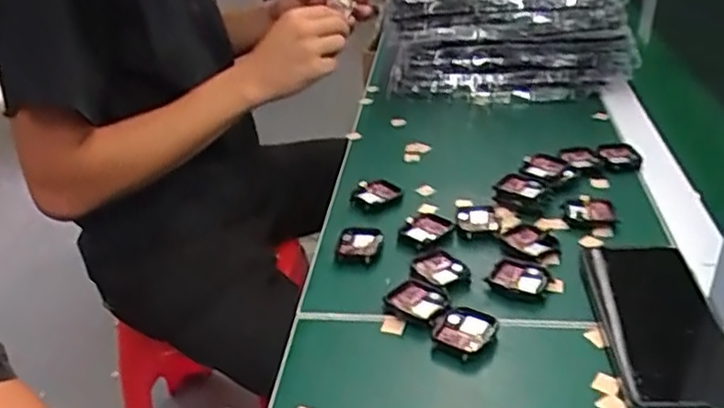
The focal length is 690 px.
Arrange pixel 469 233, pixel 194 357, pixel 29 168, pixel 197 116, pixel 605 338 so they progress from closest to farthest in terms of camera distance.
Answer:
pixel 605 338, pixel 469 233, pixel 29 168, pixel 197 116, pixel 194 357

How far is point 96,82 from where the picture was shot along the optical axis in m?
0.731

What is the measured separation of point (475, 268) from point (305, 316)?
0.140m

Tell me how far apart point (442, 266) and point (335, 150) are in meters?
0.544

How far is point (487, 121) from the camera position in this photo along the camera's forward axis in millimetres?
835

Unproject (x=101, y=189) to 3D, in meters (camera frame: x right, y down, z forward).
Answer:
(-0.297, -0.016, 0.782)

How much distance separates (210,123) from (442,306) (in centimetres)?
41.9

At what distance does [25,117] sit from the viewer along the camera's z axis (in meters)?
0.702

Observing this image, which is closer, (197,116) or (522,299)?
(522,299)

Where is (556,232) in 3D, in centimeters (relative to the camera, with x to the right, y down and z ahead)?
(16.7, 2.4, 59.0)

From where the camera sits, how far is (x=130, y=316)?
0.920 m

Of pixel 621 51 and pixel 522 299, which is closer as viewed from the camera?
pixel 522 299

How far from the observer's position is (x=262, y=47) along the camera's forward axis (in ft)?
2.539

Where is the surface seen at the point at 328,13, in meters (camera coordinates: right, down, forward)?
(-0.041, -0.231, 0.831)

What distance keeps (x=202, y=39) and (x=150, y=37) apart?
15.5 cm

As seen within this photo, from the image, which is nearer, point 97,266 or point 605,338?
point 605,338

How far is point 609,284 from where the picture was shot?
0.535 m

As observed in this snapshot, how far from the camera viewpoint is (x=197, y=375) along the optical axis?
56.07 inches

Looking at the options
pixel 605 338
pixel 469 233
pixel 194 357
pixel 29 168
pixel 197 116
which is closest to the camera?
pixel 605 338

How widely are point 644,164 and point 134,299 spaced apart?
63.6cm

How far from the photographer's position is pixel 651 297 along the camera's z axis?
50.8 centimetres

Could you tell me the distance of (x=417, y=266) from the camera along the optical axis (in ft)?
1.818

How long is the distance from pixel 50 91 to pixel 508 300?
490 mm
